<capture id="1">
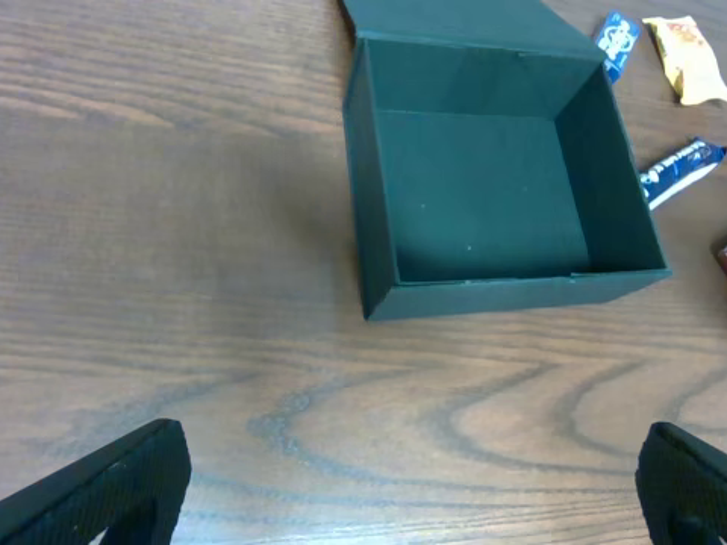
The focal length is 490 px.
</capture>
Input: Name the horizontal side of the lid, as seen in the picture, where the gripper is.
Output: left
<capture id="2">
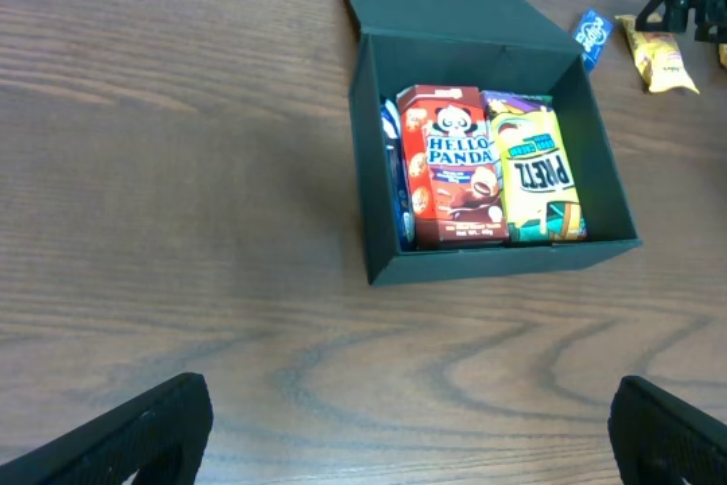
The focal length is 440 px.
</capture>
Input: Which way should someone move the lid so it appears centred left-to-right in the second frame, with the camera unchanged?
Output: left
